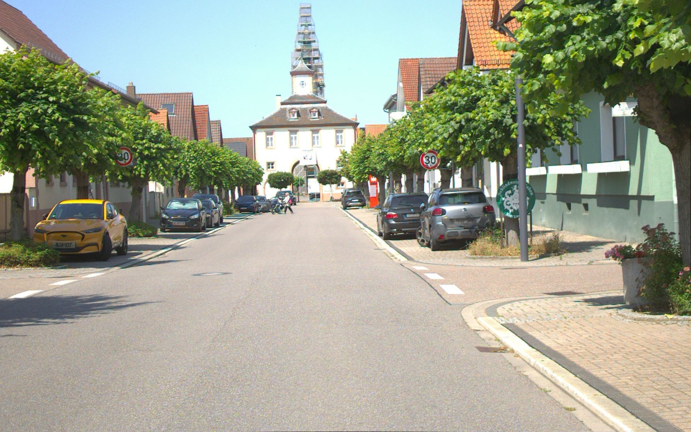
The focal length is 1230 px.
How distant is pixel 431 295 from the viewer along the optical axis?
1828cm

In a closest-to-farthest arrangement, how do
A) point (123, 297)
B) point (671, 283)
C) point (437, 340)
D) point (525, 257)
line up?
point (437, 340) → point (671, 283) → point (123, 297) → point (525, 257)

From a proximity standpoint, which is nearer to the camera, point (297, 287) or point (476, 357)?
point (476, 357)

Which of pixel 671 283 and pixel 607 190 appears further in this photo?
pixel 607 190

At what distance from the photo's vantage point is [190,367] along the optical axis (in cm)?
1086

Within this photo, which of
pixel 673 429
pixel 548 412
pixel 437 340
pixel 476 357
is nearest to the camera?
pixel 673 429

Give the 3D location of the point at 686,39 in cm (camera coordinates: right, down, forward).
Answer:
(237, -118, 852)

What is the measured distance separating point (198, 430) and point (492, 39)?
47514mm

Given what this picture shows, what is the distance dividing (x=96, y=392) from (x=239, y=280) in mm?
11639

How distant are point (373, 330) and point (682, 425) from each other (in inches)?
243

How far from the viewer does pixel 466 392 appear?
9.51m

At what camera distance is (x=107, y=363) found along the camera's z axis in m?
11.5

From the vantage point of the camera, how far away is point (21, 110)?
27.4 m

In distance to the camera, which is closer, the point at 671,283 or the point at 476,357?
the point at 476,357

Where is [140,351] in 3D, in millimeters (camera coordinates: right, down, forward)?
(-2022, 1382, 12300)

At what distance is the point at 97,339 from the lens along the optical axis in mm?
13383

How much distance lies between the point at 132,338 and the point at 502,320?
449cm

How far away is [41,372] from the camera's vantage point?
11.1m

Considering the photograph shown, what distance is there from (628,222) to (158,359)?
2181 cm

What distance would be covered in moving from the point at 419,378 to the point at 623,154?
76.3ft

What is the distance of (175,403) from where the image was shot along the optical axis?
9064 millimetres

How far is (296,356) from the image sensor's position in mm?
11575

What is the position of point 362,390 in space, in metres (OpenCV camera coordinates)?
(0.15, 1.39, 9.67)
